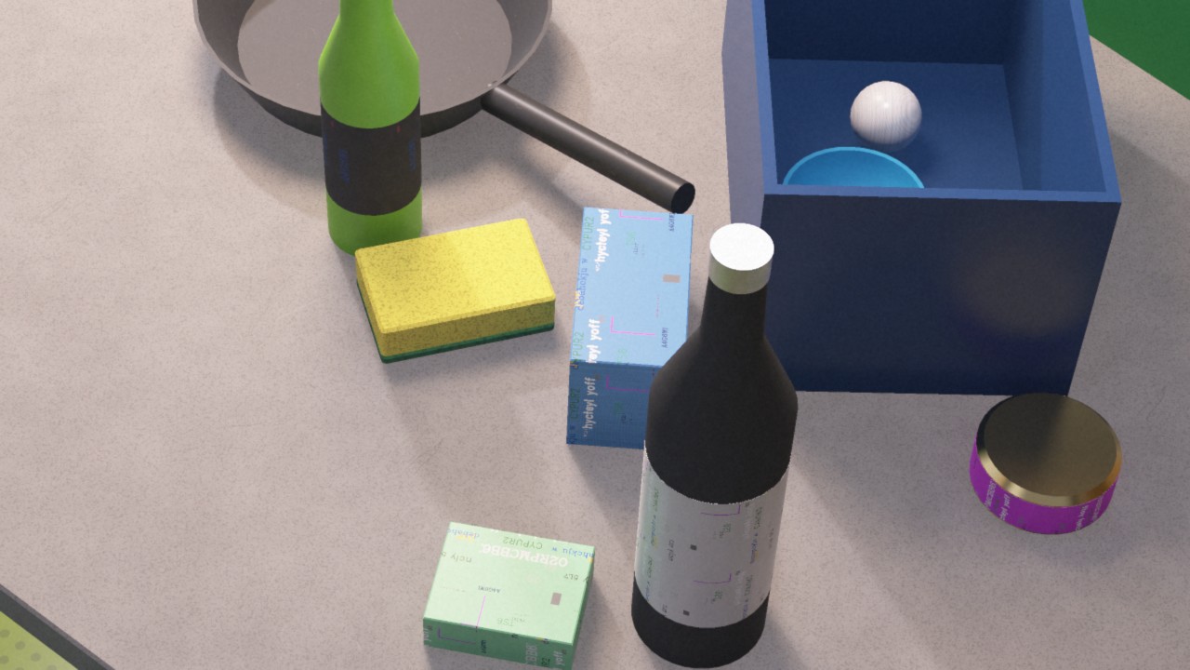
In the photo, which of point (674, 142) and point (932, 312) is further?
point (674, 142)

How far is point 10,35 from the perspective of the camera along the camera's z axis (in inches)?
67.30

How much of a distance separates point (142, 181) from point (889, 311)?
495 millimetres

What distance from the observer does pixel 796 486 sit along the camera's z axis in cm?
148.0

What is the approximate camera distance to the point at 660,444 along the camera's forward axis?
4.173 ft

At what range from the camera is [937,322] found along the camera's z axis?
148.1 cm

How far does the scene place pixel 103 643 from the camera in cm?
139.0

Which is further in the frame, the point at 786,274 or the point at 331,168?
the point at 331,168

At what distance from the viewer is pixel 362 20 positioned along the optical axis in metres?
1.455

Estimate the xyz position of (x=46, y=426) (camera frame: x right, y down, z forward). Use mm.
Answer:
(-324, 54, 1489)

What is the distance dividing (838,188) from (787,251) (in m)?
0.053

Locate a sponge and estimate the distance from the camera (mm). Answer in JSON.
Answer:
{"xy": [455, 290], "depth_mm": 1530}

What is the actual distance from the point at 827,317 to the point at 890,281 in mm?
46

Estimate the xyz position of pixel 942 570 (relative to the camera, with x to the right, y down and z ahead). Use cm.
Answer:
(19.9, 13.5, 144.4)

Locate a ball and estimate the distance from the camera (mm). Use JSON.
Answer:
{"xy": [886, 116], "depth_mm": 1628}

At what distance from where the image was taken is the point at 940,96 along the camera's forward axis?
5.577 ft

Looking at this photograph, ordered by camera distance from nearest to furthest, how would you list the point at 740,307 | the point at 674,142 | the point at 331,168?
1. the point at 740,307
2. the point at 331,168
3. the point at 674,142

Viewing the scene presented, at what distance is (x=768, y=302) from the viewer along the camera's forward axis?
1.468 m

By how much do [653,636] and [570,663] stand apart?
0.048 meters
